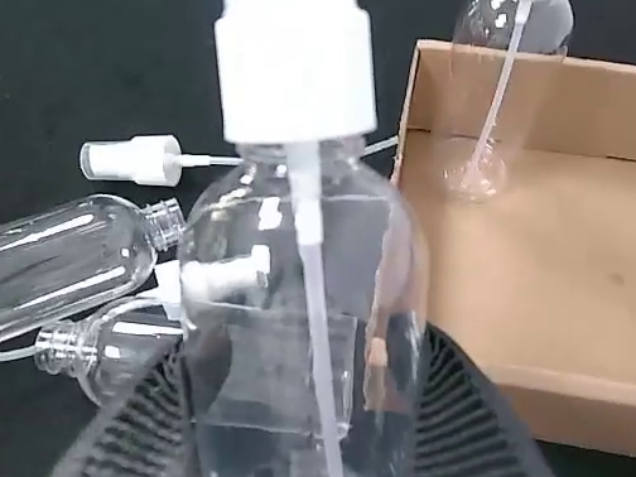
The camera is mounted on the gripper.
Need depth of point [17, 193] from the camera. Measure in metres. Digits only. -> 0.26
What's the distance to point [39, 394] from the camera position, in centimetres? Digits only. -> 22
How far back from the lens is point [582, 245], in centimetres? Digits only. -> 24
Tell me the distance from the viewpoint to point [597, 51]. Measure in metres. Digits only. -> 0.30
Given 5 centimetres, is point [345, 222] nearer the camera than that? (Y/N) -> N
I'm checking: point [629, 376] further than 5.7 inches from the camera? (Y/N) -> Y
